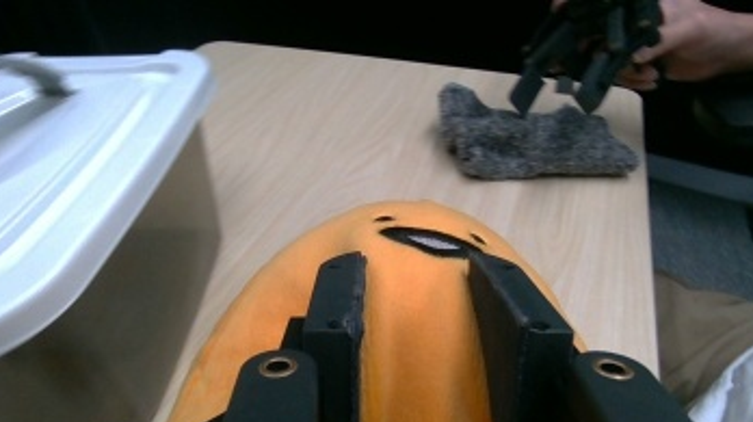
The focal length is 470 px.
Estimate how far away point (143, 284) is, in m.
0.246
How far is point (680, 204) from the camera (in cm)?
143.6
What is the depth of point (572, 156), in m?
0.411
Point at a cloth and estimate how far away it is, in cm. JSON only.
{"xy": [503, 146], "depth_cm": 42.2}
